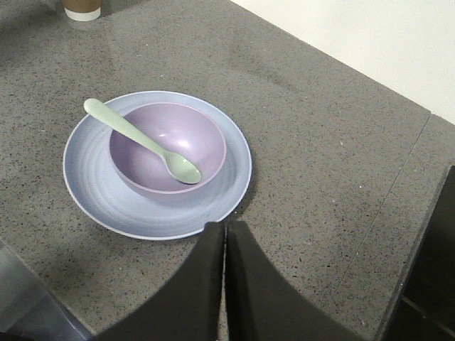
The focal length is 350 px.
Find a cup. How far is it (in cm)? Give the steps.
Location: (90, 12)
Edges: (65, 10), (100, 10)
Apparent size = 100 - 65 = 35 px
Physical size ~ 5.6 cm
Distance from the camera = focal length * physical size / apparent size = 350 * 5.6 / 35 = 56.0 cm
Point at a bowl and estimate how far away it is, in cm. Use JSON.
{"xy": [183, 131], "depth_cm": 45.7}
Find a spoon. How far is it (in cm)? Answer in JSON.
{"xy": [179, 167], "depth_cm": 42.8}
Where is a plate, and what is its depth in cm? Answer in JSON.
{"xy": [135, 216], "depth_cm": 38.5}
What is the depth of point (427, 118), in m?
0.594
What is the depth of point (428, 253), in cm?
42.3
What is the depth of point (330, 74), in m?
0.626
